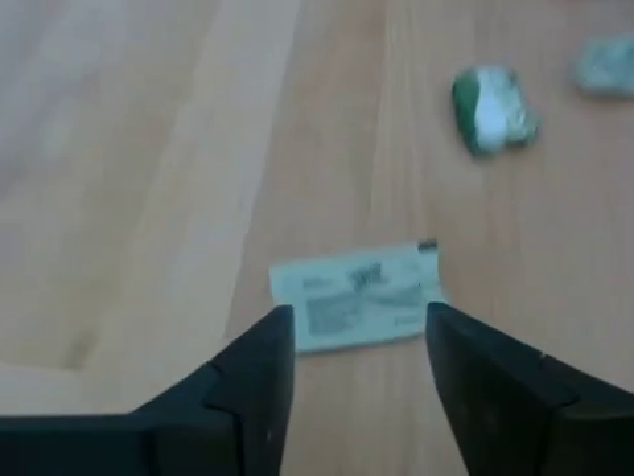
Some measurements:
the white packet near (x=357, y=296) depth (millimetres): 153
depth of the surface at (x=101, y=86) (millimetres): 214
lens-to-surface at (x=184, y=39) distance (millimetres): 228
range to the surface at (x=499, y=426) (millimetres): 71
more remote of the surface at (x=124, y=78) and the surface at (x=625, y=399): surface at (x=124, y=78)
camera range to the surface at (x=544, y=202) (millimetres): 167
